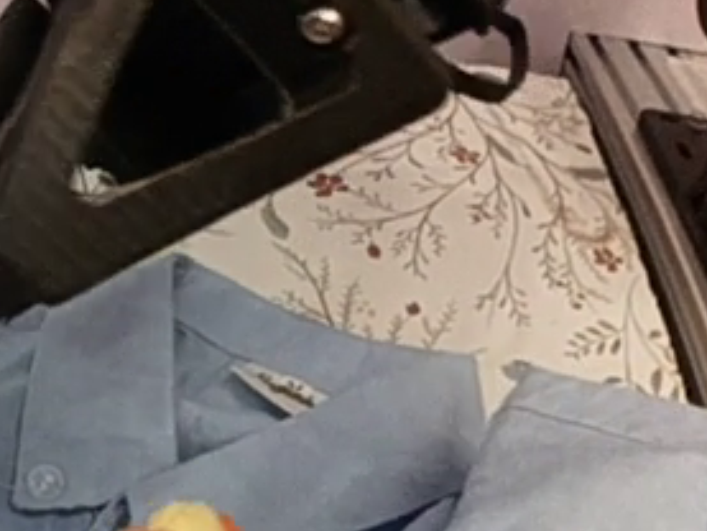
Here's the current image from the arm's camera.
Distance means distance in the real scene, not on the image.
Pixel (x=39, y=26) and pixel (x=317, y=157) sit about 0.080 m from each other.
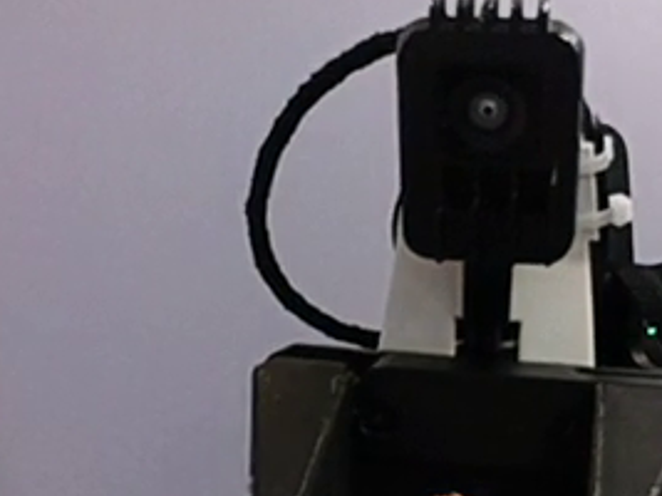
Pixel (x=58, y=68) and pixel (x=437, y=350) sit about 0.640 m from each other.
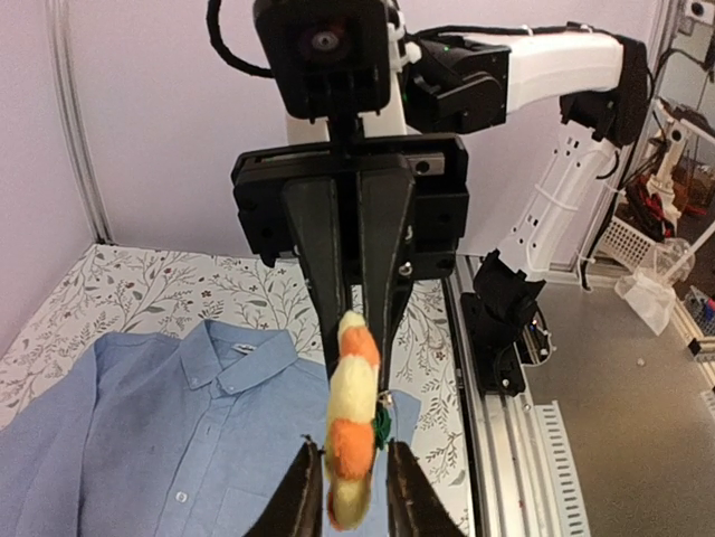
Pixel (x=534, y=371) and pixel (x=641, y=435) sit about 0.201 m from each other.
